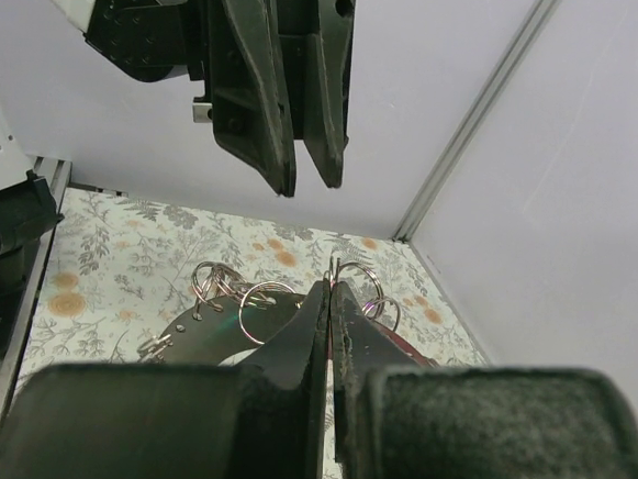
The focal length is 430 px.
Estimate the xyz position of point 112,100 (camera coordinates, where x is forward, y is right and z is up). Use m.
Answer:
(0.708, -0.337, 0.227)

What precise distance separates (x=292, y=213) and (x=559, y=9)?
0.650 metres

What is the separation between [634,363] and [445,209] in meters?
0.480

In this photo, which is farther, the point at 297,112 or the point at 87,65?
the point at 87,65

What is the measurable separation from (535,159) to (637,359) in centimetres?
37.3

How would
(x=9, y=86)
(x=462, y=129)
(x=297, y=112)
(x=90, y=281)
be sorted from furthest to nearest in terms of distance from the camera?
(x=462, y=129) → (x=9, y=86) → (x=90, y=281) → (x=297, y=112)

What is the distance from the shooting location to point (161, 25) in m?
0.269

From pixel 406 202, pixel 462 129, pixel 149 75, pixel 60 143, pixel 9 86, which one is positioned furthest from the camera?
pixel 406 202

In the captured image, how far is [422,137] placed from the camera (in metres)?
0.920

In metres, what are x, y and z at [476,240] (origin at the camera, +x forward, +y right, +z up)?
(0.880, 0.326, -0.001)

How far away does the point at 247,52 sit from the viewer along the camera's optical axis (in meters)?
0.165

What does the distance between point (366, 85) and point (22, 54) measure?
0.553 m

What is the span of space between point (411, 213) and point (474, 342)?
1.158 ft

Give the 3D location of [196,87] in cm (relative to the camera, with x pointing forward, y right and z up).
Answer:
(73.0, -20.8, 25.7)

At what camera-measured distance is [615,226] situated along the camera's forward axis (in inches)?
25.02

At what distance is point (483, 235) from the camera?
86.3cm

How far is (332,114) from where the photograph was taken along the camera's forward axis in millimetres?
165

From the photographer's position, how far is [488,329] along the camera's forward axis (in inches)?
32.48

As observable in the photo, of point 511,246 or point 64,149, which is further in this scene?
point 511,246

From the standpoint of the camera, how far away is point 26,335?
19.17 inches

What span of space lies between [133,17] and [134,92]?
1.593 ft

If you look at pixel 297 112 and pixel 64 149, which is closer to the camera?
pixel 297 112

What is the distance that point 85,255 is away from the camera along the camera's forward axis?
1.979 feet
